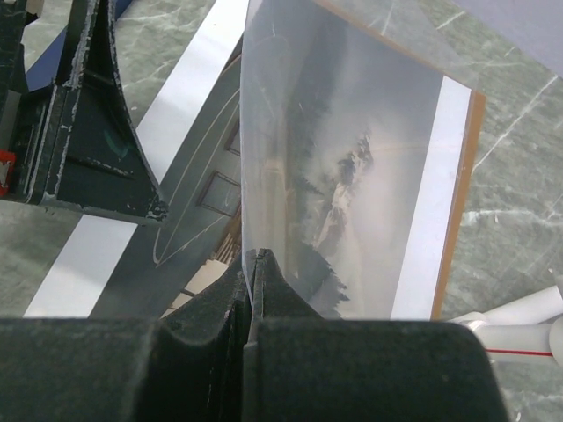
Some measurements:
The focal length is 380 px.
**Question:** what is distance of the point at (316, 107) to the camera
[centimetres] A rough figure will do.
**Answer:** The distance from the camera to the point at (316, 107) is 39 cm.

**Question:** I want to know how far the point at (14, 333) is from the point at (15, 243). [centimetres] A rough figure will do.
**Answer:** Between the point at (14, 333) and the point at (15, 243), the distance is 30 cm.

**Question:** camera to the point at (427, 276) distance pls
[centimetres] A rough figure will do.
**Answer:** Along the camera's viewing axis, the point at (427, 276) is 36 cm out.

